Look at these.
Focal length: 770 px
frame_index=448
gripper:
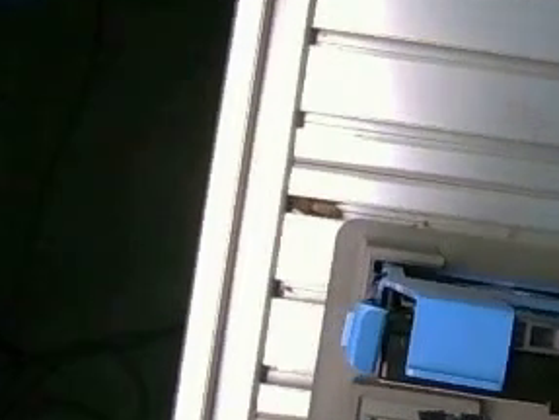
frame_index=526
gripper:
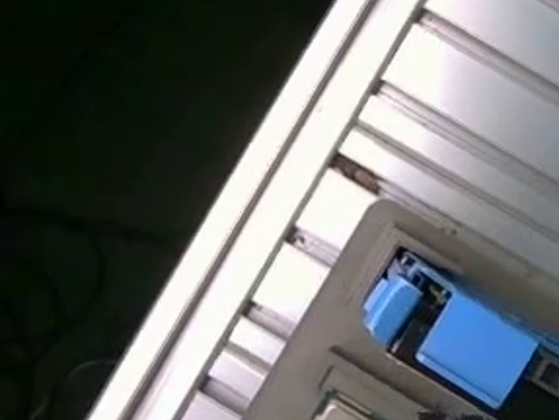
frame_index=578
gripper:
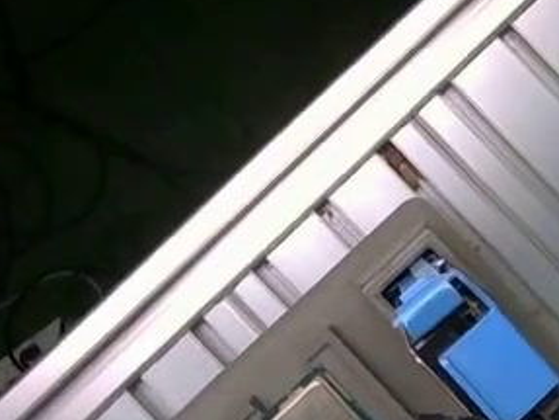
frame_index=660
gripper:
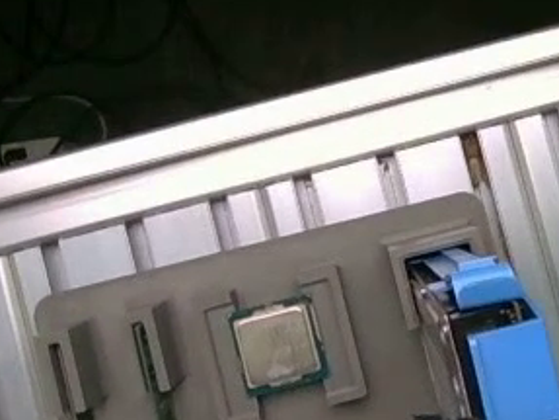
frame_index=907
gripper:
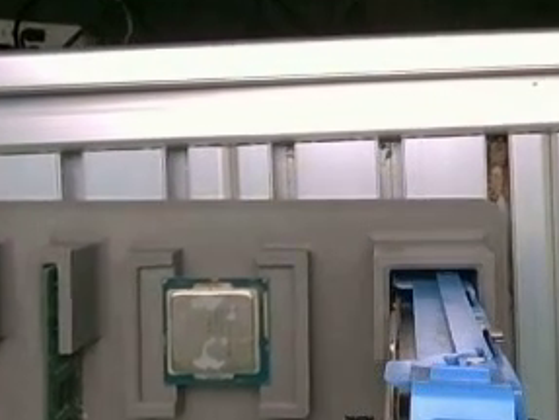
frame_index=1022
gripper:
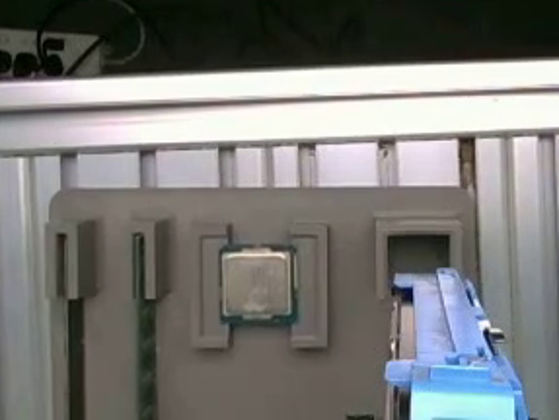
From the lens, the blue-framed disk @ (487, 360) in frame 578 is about 19.8 cm away.
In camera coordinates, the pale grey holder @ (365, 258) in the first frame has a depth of 34.7 cm.
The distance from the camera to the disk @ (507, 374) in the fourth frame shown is 19.3 cm.
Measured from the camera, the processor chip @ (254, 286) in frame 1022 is 37.5 cm away.
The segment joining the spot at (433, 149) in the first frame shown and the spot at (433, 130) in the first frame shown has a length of 0.9 cm.
